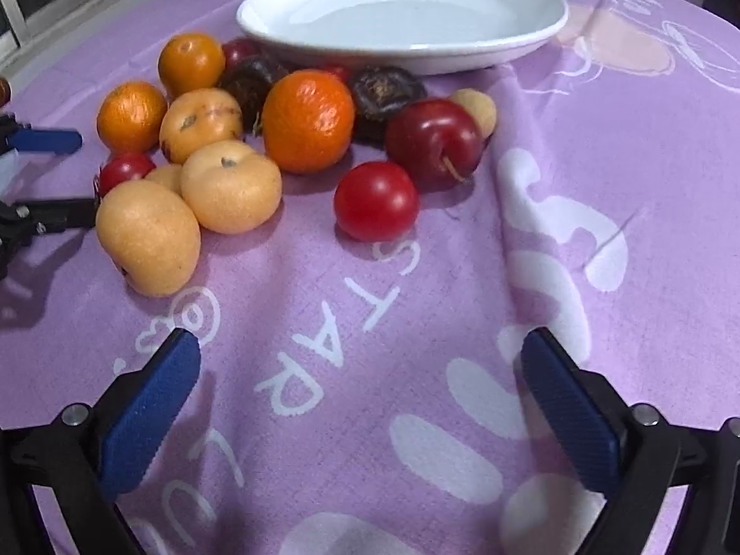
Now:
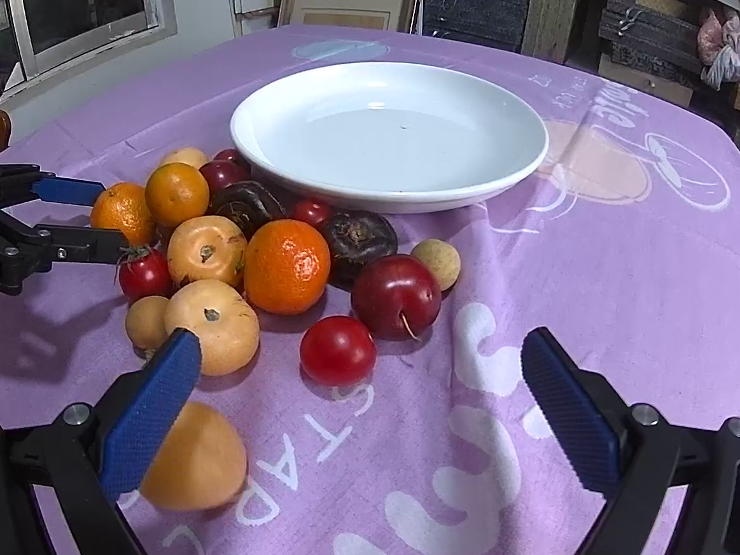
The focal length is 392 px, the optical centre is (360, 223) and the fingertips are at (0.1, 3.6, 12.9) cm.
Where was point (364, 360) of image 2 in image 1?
[406, 207]
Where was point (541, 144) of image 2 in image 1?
[561, 11]
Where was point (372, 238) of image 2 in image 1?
[397, 96]
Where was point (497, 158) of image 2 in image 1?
[518, 27]
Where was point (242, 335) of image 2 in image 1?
[263, 182]
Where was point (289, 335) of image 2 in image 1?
[318, 194]
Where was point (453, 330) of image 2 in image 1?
[497, 177]
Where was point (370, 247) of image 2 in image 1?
[395, 104]
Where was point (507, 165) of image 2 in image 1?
[531, 25]
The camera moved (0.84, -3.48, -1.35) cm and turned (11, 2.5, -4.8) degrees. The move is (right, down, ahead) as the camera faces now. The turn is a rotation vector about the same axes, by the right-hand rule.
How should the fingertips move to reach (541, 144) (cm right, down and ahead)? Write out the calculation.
Match in image 1: (561, 11)
Lens distortion: too large to triangulate
Depth by eye: about 26.8 cm
Right of the camera: about 13.6 cm
Down from the camera: about -5.9 cm
Offset = (right, down, depth) - fingertips = (13.6, -5.9, 26.8) - (0.1, 3.6, 12.9) = (13.5, -9.5, 13.9) cm
Would closing now pinch that exact spot? no
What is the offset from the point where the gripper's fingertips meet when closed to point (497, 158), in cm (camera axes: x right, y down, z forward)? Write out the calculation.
Match in image 1: (518, 27)
Lens distortion: too large to triangulate
Depth by eye: about 30.0 cm
Right of the camera: about 11.1 cm
Down from the camera: about -5.3 cm
Offset = (right, down, depth) - fingertips = (11.1, -5.3, 30.0) - (0.1, 3.6, 12.9) = (11.0, -8.9, 17.1) cm
Would closing now pinch that exact spot? no
